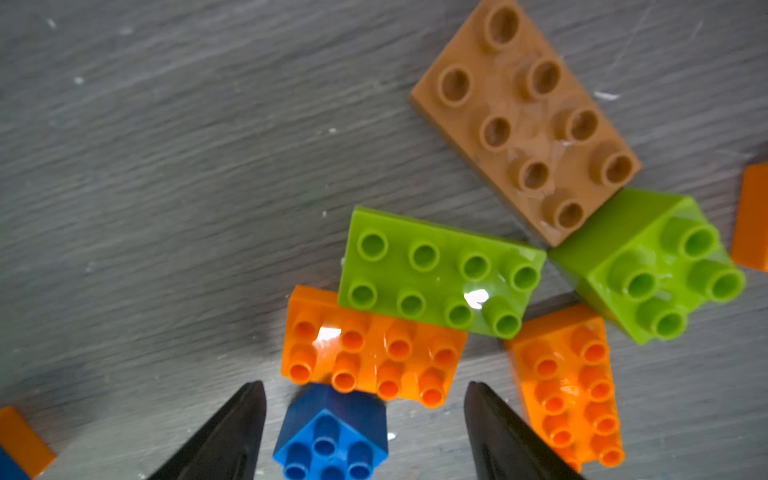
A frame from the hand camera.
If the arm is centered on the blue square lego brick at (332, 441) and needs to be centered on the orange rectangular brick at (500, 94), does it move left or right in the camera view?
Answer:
right
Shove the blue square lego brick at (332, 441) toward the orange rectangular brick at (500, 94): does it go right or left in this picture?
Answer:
right
